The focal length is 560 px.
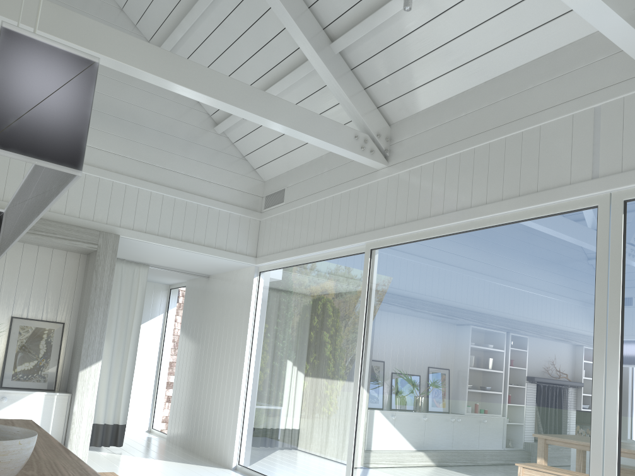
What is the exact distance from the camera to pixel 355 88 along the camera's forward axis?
16.2 feet

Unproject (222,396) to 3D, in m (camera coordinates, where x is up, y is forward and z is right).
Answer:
(-1.96, 6.75, -1.18)

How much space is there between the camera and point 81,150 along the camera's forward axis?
4.18ft

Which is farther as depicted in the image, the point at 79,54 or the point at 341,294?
the point at 341,294

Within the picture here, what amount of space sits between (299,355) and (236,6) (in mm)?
3395

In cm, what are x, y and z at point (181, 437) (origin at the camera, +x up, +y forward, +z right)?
(-278, 750, -189)

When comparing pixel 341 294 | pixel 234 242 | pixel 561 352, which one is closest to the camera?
pixel 561 352

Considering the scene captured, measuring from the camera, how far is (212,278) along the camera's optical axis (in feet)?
25.4

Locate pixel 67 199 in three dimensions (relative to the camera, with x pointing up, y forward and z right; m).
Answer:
(0.38, 5.63, -2.50)

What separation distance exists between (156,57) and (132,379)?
4.52 meters

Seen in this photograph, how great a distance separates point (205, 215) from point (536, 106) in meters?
3.85

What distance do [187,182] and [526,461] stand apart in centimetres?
461

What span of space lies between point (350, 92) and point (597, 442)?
10.8 feet

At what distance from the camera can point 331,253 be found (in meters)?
5.58

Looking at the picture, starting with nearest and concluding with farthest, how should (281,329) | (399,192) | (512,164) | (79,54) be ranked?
(79,54), (512,164), (399,192), (281,329)

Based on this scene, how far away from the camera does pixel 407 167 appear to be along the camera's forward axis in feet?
15.8

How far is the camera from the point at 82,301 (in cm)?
578

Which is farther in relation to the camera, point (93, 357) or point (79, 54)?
point (93, 357)

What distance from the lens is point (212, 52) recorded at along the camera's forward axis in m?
5.89

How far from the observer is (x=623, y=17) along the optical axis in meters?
2.89

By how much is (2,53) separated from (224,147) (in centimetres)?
558

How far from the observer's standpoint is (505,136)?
4.02 m

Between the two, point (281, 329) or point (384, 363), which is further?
point (281, 329)
